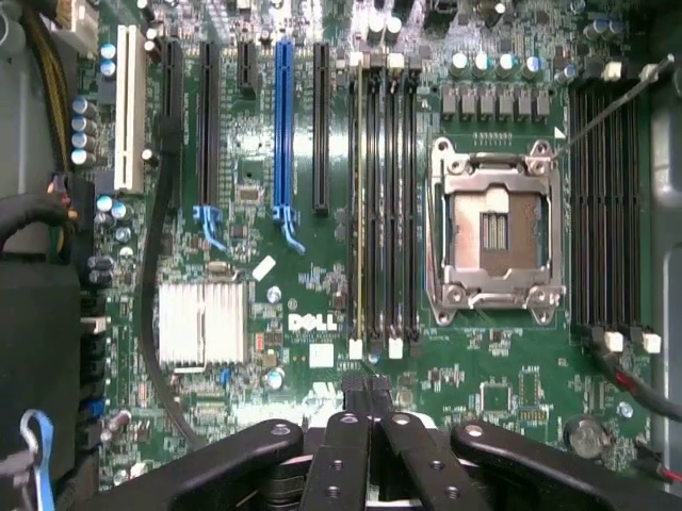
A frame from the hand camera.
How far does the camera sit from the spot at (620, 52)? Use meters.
approximately 0.238 m
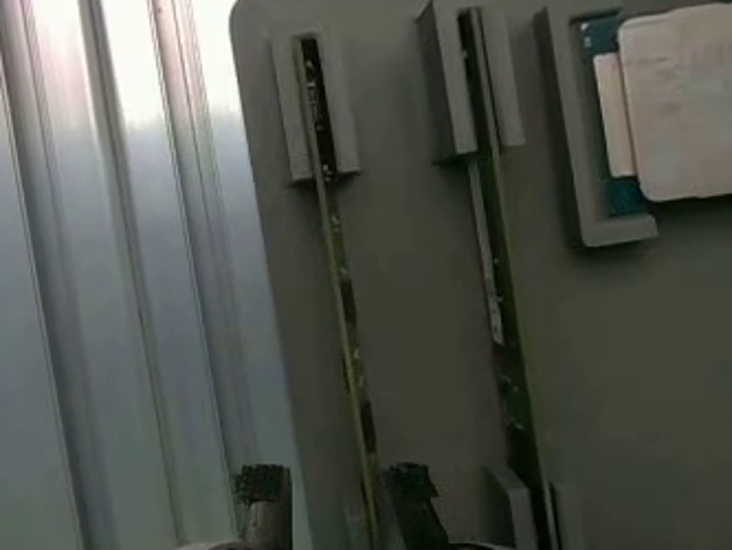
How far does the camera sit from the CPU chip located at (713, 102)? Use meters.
approximately 0.202 m
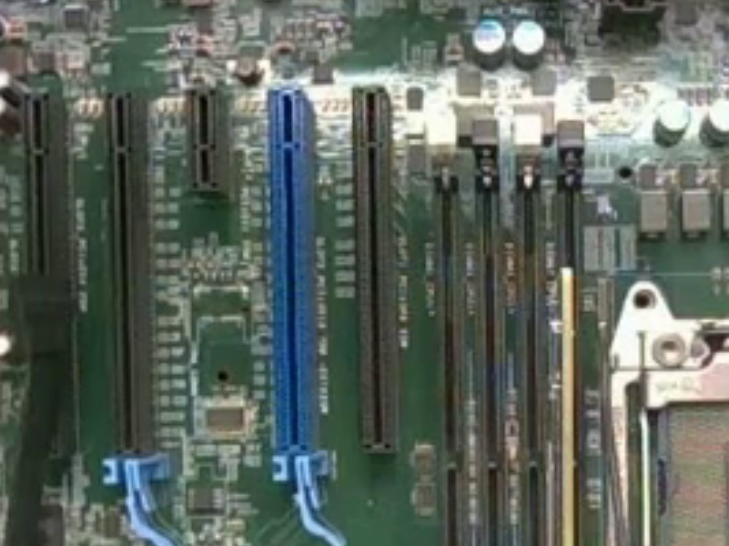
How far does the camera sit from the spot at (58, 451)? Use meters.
approximately 0.279 m
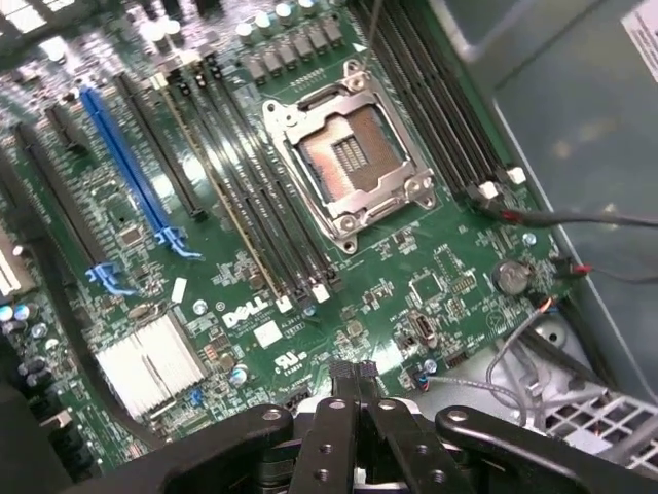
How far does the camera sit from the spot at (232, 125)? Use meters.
approximately 0.237 m
